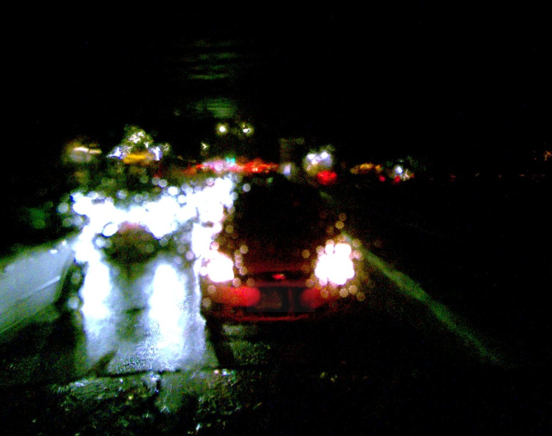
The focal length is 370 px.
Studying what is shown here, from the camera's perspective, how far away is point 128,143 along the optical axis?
2568 inches

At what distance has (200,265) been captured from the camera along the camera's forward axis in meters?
4.10

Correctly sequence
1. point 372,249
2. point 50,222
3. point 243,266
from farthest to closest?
point 372,249, point 50,222, point 243,266

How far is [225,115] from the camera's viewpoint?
20871 mm

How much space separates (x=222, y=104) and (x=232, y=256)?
15.3 m

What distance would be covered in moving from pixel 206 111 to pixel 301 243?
680 inches

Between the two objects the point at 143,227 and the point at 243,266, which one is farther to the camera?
the point at 143,227

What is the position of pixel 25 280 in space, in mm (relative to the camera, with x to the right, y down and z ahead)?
(-2384, 585, 3642)

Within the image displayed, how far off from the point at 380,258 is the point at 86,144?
2260 centimetres

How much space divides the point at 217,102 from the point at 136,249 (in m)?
10.7

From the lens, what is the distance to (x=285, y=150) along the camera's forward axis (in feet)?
135

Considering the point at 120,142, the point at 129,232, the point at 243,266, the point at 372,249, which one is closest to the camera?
the point at 243,266

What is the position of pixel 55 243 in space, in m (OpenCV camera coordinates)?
(-2.52, 0.28, 4.30)

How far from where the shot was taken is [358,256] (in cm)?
729

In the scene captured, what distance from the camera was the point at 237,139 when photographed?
7836 cm

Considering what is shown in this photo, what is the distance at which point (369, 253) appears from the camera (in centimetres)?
699

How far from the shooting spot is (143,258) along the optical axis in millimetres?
8194

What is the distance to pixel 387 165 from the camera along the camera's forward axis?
59.9m

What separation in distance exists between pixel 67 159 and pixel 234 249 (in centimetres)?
2089

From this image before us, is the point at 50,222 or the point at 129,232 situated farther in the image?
the point at 129,232

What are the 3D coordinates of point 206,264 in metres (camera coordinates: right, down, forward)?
(-0.72, 0.47, 3.93)

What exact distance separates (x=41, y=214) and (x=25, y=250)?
0.61 m

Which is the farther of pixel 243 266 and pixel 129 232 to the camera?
pixel 129 232
